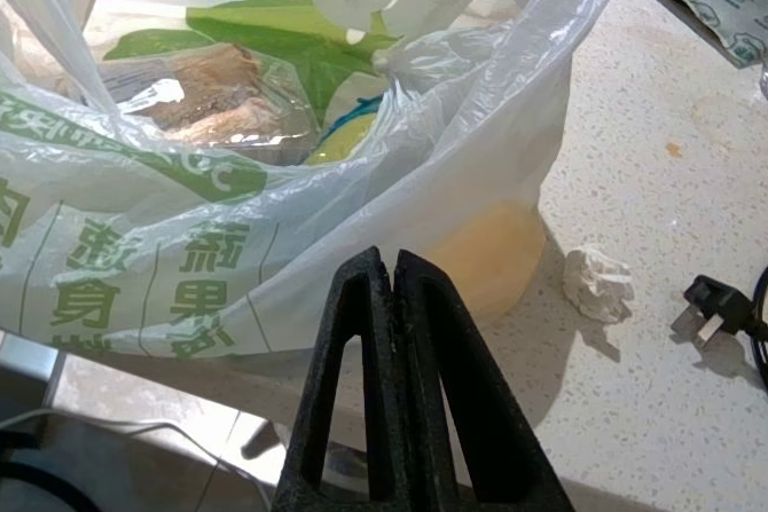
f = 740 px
The white scrap measures 4 cm across.
Of the white scrap and the bag at (118, 238), the one farther from the camera is the white scrap.
The straight-line distance between the white scrap at (596, 276) and the bag at (118, 238) is 27 cm.
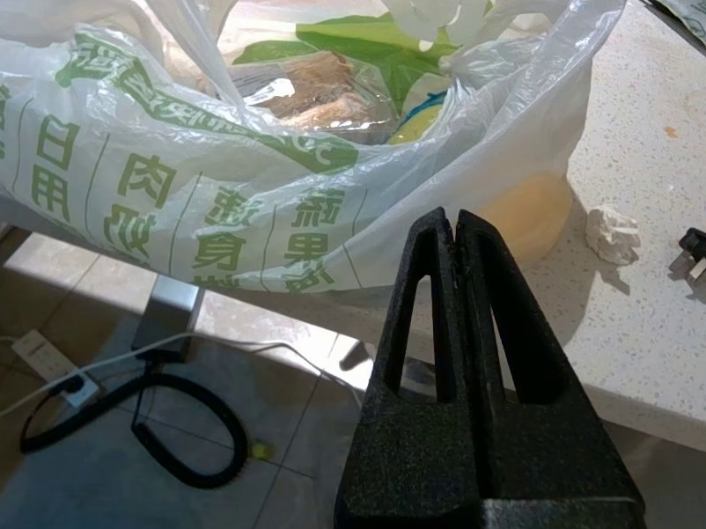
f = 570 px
Of the bag at (247, 203) and the white scrap, the one farther from the camera is the white scrap.
The straight-line distance between the white scrap at (611, 227) and the bag at (247, 203) is 27 cm.
